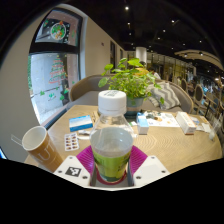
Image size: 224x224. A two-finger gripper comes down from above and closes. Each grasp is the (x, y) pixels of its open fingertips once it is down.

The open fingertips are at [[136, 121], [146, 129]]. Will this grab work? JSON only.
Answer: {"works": false, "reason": "too_narrow"}

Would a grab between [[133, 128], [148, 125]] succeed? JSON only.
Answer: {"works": true}

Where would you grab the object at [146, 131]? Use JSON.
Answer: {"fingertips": [[135, 129], [149, 128]]}

